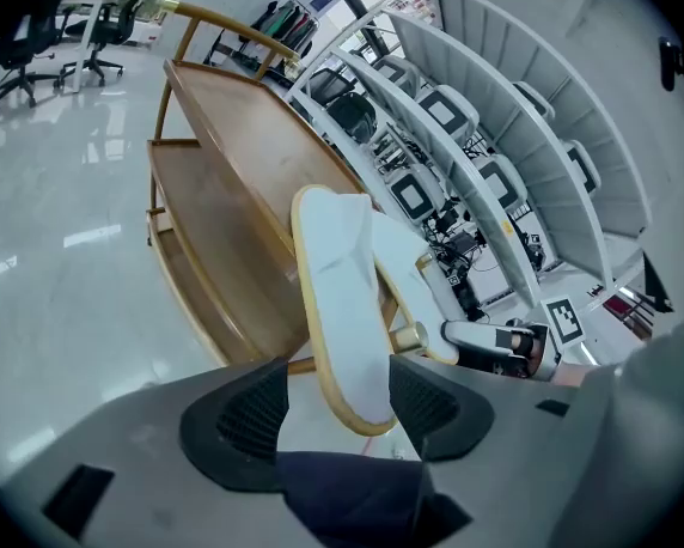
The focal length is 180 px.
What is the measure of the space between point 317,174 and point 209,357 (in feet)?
2.207

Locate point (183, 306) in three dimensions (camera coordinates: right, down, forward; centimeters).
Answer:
(-56.1, 11.9, 51.7)

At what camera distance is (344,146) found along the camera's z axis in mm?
852

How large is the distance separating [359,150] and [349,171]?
0.909 meters

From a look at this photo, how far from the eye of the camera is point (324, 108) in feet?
3.527

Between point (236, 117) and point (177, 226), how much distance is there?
0.760ft

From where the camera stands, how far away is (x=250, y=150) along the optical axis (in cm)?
19.1

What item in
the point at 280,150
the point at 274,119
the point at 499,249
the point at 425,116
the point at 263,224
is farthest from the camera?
the point at 499,249

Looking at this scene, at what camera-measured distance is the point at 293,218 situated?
0.526 feet

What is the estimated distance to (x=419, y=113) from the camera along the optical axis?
23.87 inches

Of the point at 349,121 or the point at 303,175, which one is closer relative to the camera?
the point at 303,175

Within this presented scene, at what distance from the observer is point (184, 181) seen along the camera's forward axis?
32.0 cm

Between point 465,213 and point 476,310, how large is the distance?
0.706 metres

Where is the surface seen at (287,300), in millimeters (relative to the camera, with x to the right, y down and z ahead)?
(-117, 58, 379)

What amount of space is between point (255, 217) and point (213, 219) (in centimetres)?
30.1

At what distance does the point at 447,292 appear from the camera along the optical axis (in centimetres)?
92.0

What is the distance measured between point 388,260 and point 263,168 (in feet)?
0.634

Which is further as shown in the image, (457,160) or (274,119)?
(457,160)

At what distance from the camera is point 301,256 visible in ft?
0.440

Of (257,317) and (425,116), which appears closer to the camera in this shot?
(257,317)

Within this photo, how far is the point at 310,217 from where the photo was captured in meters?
0.168

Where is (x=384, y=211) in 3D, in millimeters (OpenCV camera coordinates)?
(202, -299, 824)

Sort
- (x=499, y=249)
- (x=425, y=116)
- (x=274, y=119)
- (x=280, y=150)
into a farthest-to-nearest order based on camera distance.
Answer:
(x=499, y=249) → (x=425, y=116) → (x=274, y=119) → (x=280, y=150)
